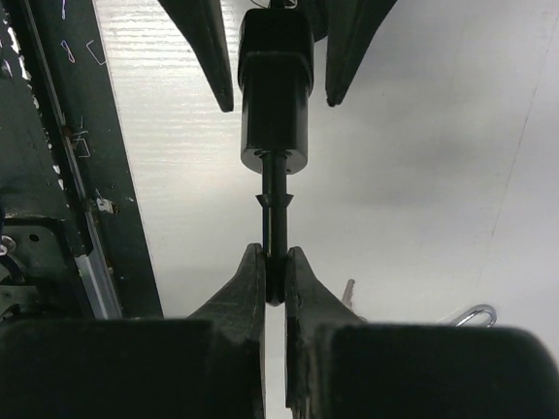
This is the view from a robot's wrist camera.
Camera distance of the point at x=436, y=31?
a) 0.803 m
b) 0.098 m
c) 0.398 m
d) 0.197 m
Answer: d
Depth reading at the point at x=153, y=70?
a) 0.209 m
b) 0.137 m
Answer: a
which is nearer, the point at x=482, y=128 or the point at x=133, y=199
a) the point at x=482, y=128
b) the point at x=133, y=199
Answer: a
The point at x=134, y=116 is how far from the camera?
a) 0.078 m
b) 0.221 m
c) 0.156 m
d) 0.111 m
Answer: b
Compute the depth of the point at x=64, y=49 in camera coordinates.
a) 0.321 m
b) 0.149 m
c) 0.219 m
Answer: c
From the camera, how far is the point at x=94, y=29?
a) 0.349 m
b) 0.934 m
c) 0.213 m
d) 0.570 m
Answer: c
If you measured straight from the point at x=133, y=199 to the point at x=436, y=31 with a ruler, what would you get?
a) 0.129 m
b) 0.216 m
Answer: b
